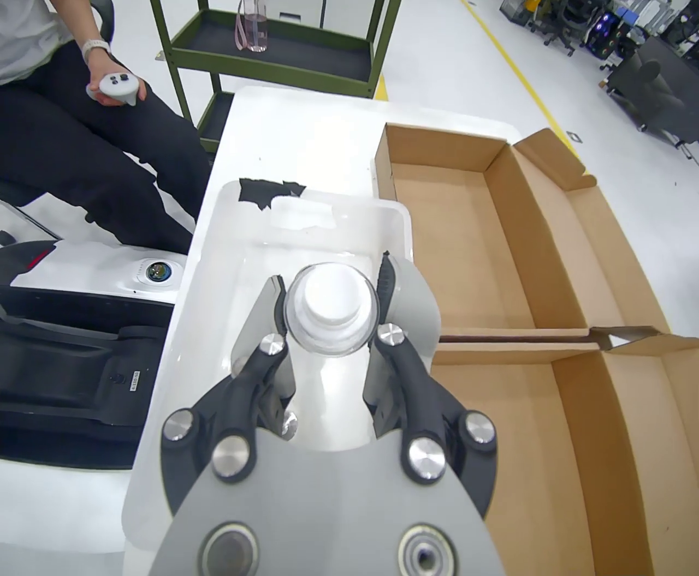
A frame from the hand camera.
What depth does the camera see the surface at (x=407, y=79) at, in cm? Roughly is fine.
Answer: 170
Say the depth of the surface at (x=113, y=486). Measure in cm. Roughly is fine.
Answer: 40
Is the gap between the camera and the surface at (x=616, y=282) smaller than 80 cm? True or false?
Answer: true
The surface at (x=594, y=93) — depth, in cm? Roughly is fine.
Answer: 220
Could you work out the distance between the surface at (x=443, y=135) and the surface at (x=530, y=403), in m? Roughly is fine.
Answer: 0.39
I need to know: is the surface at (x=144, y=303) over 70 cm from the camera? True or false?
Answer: false
